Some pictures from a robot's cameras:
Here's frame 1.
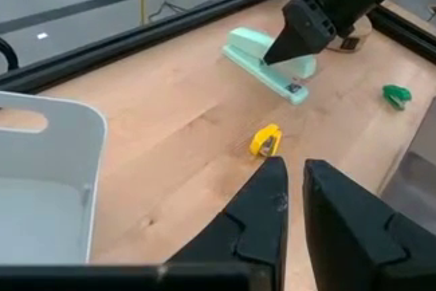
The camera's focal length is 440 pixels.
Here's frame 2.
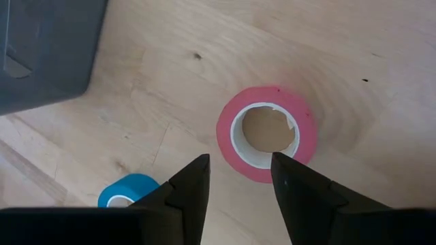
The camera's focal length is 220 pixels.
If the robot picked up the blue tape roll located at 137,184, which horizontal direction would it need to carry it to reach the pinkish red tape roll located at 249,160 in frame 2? Right.
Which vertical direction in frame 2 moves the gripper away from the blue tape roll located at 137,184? Up.
